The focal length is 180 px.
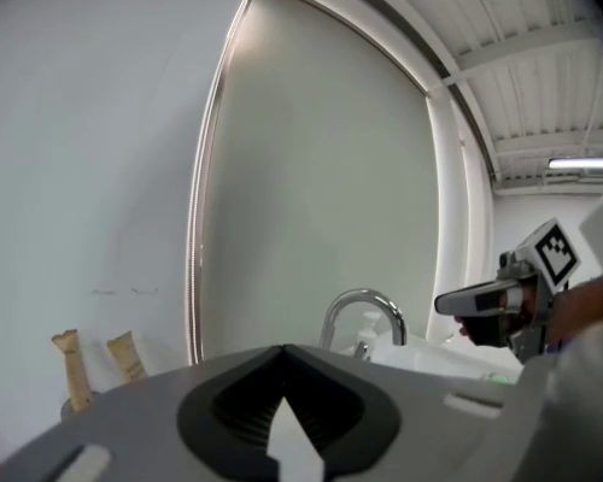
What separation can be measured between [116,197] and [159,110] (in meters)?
0.16

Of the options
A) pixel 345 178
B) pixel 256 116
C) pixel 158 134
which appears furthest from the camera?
pixel 345 178

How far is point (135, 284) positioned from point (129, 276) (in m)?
0.02

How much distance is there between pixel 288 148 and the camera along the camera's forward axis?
1.722 feet

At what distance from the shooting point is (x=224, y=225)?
1.380 feet

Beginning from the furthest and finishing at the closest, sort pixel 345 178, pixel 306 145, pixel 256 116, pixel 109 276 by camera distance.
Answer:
1. pixel 345 178
2. pixel 306 145
3. pixel 256 116
4. pixel 109 276

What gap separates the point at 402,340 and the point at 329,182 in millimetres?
506

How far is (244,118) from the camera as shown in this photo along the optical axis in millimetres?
451

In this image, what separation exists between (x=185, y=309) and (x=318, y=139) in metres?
0.63

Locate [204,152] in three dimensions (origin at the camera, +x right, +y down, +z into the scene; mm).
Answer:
(-216, -210, 365)

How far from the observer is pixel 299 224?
539mm

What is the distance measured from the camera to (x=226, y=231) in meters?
0.42

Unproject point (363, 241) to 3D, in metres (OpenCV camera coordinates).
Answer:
(0.241, 0.000, 0.702)

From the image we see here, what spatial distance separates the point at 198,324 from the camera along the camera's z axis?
0.36 metres

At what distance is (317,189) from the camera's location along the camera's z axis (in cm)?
58.0

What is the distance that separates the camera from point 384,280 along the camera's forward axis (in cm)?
78.9

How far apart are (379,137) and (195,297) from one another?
3.190 ft

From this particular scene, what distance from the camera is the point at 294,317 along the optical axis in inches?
20.64

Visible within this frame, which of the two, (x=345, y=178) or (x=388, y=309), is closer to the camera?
(x=388, y=309)

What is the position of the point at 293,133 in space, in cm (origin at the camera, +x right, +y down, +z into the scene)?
(-1.8, -34.0, 53.6)

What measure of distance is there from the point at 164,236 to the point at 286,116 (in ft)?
1.69

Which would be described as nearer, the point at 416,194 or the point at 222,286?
the point at 222,286

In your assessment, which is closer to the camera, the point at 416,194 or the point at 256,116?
the point at 256,116
